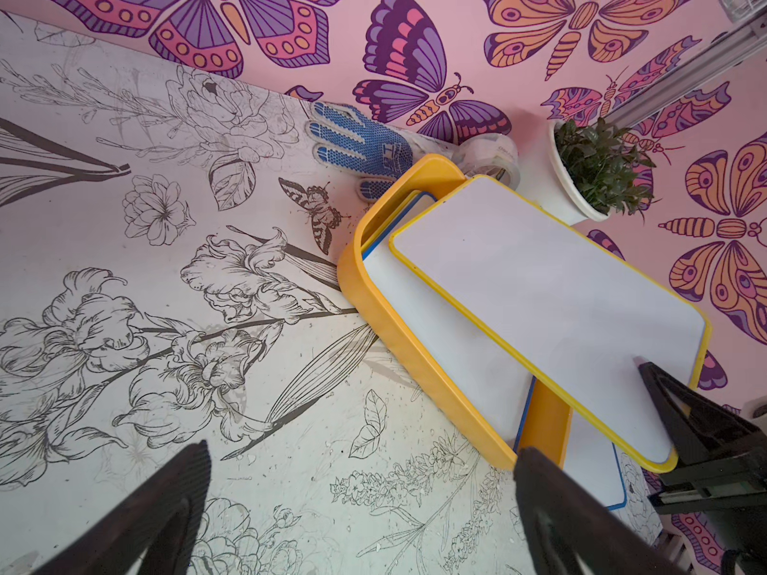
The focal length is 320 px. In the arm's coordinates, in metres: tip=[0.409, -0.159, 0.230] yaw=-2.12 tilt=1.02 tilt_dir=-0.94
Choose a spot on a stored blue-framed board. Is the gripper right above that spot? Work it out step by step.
Stored blue-framed board: pixel (442, 338)
Going straight down, the gripper lands at: (224, 451)
Gap right in the picture ~ 0.231 m
Gap up in the picture ~ 0.115 m
Picture right, in the arm's axes = (cos(yaw), sin(yaw)) = (cos(-2.12), sin(-2.12)) = (-0.522, -0.853)
Picture up, in the arm's axes = (-sin(yaw), cos(yaw)) = (0.853, -0.522)
Move = gap right * picture right + gap up * picture up = 0.231 * (-0.522, -0.853) + 0.115 * (0.853, -0.522) = (-0.022, -0.257) m
Goal = tip + move = (0.409, -0.159) + (-0.022, -0.257) = (0.387, -0.416) m
Length of the move = sqrt((-0.022)**2 + (-0.257)**2) = 0.258 m
Lined up (within 0.02 m)? 0.258 >= 0.02, so no
